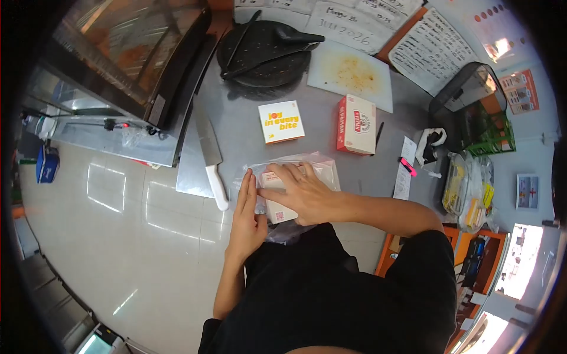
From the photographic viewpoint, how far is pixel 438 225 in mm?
258

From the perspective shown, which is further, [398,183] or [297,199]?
[398,183]

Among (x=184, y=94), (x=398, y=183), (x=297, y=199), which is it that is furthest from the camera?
(x=398, y=183)

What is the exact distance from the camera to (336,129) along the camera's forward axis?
1.791 feet

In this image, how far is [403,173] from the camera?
1.951 ft

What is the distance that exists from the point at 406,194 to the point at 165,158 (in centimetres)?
84.0

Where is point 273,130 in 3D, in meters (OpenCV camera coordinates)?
(-0.041, -0.135, 0.462)

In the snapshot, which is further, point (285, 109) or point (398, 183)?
point (398, 183)

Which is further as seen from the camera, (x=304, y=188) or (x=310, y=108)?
(x=310, y=108)

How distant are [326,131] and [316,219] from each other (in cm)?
31.8

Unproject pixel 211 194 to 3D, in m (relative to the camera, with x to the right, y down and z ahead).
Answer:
(-0.213, 0.035, 0.466)

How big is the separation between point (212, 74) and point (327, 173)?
1.587 ft

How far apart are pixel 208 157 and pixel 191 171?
63 mm

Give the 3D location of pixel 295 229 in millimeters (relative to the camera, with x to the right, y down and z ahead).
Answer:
(14, 107, 402)

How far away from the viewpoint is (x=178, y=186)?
463mm

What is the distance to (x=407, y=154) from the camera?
59.4 cm

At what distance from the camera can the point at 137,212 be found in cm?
115.1

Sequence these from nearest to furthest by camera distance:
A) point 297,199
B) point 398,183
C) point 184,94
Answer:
1. point 297,199
2. point 184,94
3. point 398,183

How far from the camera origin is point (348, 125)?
48.9cm

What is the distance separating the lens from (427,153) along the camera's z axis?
0.56 m

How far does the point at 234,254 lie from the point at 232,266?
1.13 inches

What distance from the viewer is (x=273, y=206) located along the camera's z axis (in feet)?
1.23

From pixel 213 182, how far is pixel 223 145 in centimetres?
10.9
